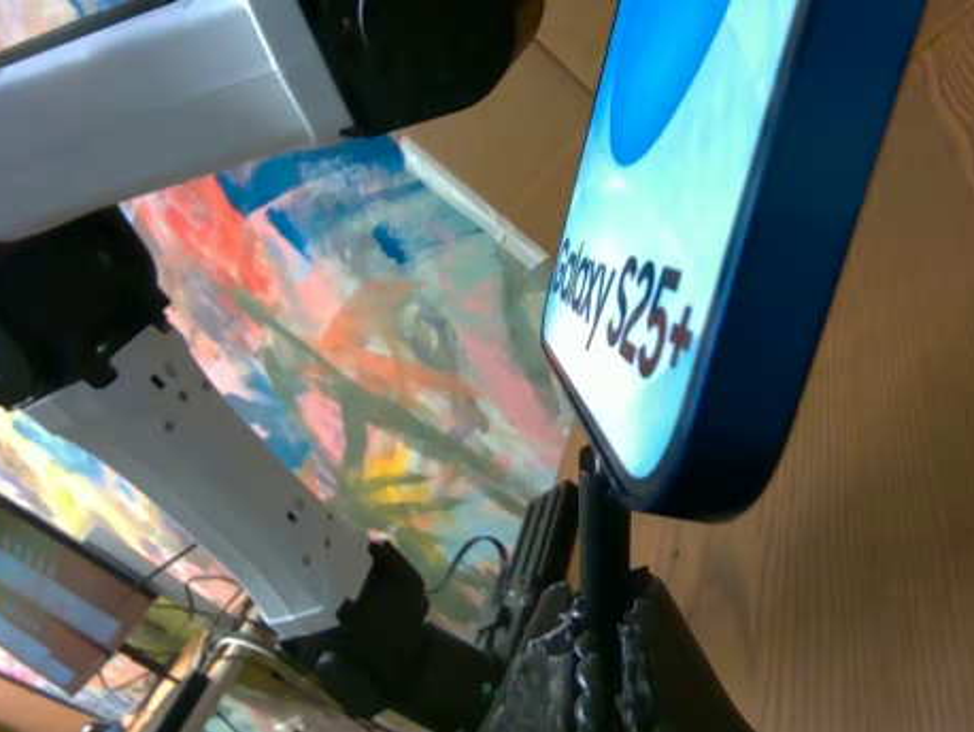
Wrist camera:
I need to point straight at the phone at (730, 235). How much left/right, how much up/down?
Answer: right 9 millimetres; up 61 millimetres
